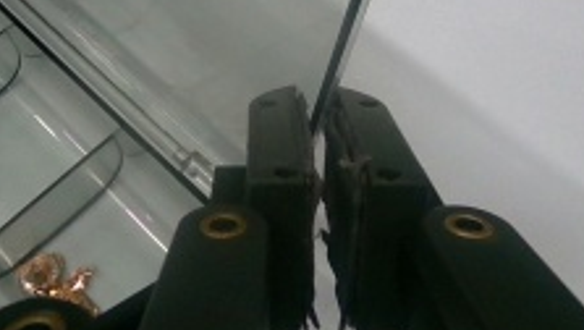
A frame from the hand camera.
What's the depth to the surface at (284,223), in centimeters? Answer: 8.1 centimeters
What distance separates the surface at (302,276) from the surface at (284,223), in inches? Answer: 0.3 inches
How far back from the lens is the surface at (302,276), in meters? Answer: 0.082 meters
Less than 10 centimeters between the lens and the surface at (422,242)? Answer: yes
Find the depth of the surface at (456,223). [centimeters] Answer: 7.6 centimeters
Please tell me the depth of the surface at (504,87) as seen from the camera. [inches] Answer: 8.4 inches
